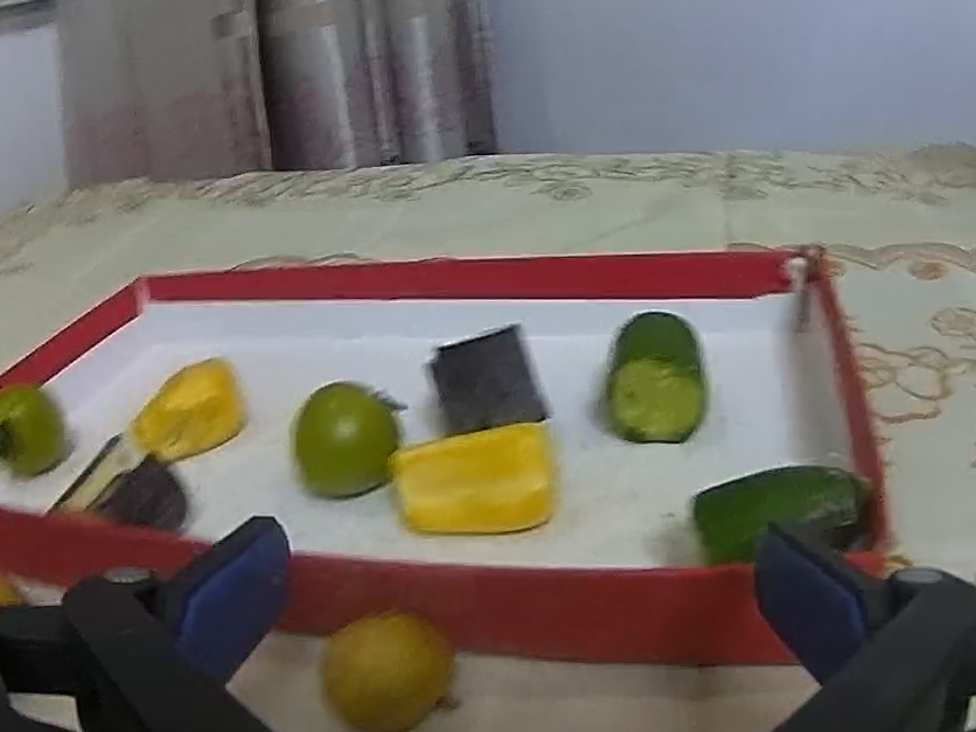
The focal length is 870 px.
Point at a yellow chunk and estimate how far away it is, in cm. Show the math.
Position in the image: (474, 482)
Endpoints: (399, 500), (555, 470)
Apparent span = √((555 − 399)² + (500 − 470)²) = 159 px
Real span ≈ 4.7 cm
Depth = focal length × real span ÷ apparent span = 870 × 4.7 ÷ 159 = 25.7 cm
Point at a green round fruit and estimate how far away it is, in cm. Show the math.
Position in the image: (344, 424)
Endpoints: (346, 382), (346, 496)
Apparent span = 496 − 382 = 114 px
Real span ≈ 3.6 cm
Depth = focal length × real span ÷ apparent span = 870 × 3.6 ÷ 114 = 27.5 cm
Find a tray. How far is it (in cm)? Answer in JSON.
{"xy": [610, 581], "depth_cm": 18.3}
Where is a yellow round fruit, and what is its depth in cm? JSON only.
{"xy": [389, 661], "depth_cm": 17.9}
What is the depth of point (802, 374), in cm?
31.1
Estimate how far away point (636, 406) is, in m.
0.282
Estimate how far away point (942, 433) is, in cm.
27.4
